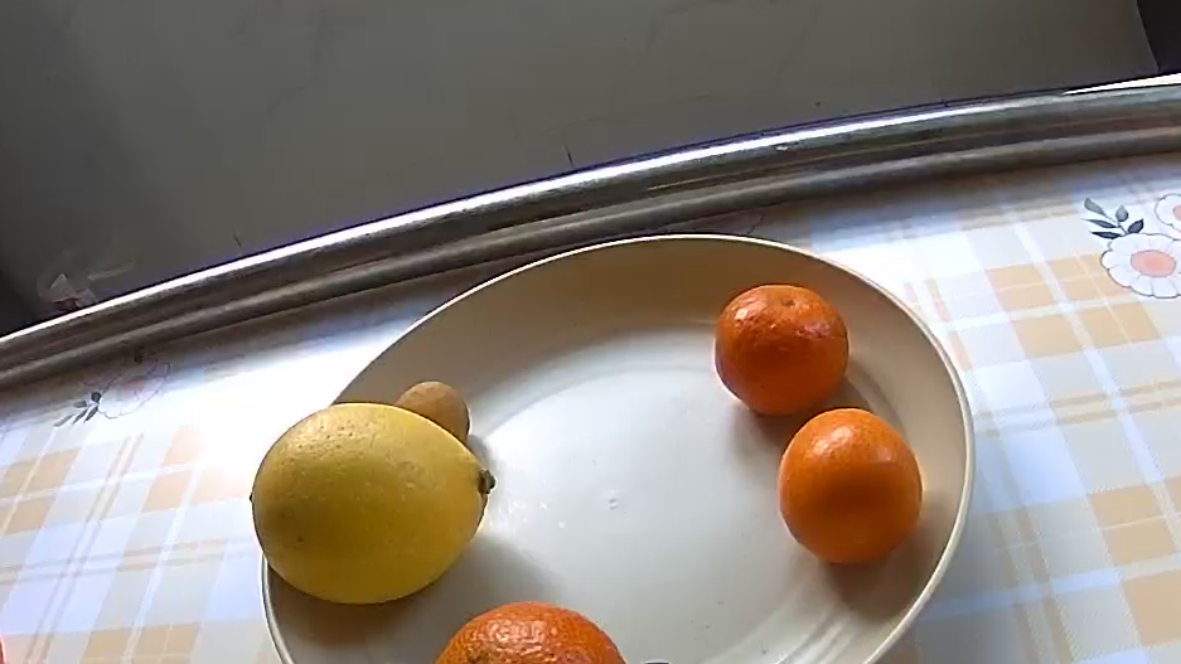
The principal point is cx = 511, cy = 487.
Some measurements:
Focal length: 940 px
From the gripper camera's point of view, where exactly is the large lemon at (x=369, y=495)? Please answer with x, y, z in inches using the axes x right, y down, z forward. (-1.5, 0.4, 9.1)
